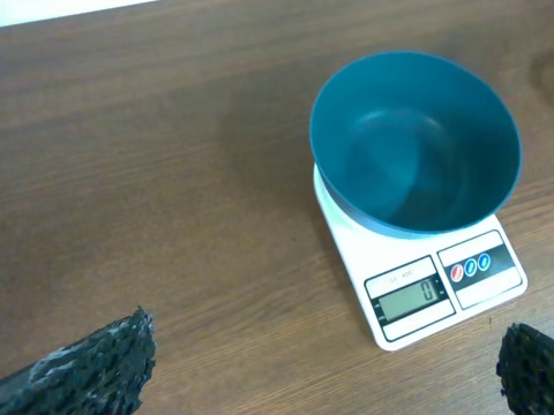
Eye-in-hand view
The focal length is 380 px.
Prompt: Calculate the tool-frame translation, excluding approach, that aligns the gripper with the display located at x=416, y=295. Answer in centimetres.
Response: 7.2 cm to the right and 14.0 cm down

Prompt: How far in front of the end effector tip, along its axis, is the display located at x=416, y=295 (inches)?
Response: 7.5 in

